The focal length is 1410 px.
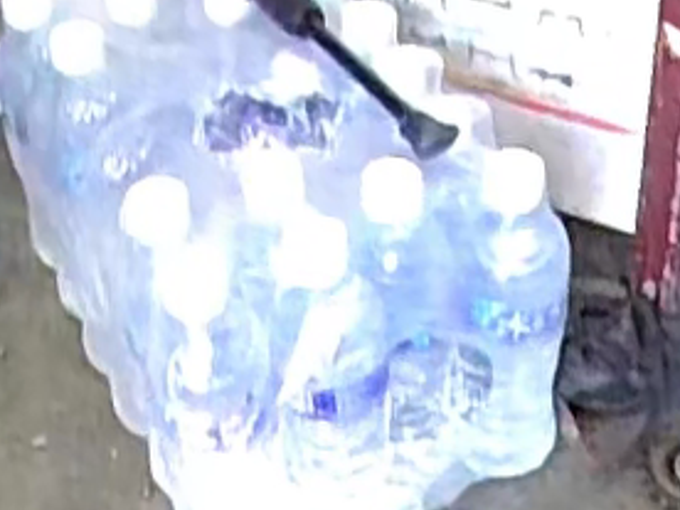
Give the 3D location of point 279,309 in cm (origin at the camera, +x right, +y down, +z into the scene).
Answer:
(-3.1, 2.8, 71.8)

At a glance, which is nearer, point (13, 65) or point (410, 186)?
point (410, 186)

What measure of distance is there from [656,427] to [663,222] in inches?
5.14

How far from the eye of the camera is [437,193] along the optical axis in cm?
75.2

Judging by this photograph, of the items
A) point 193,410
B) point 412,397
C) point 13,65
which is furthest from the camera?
point 13,65

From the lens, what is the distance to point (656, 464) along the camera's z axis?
85.4 centimetres

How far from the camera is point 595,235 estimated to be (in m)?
0.974

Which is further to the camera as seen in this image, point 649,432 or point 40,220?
point 40,220

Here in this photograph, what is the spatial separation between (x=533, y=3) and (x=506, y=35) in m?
0.035

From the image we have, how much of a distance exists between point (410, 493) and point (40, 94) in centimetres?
33.8

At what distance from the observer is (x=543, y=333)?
78.6cm

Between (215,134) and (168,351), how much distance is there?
0.728ft

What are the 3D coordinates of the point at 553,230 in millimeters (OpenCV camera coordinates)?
(118, -14, 782)

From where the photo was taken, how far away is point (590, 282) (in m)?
0.959

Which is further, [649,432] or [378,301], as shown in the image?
[649,432]

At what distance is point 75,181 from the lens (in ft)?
2.932

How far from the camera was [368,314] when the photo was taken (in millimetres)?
740

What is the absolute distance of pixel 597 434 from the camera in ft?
2.869

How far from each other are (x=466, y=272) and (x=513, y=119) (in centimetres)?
26.0

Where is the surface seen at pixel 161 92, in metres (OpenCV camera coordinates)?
(-0.101, -0.092, 0.804)

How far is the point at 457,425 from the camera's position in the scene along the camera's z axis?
0.856 m

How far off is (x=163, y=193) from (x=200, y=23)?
0.787 ft

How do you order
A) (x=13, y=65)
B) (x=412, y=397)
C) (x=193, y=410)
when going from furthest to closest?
(x=13, y=65) > (x=412, y=397) > (x=193, y=410)
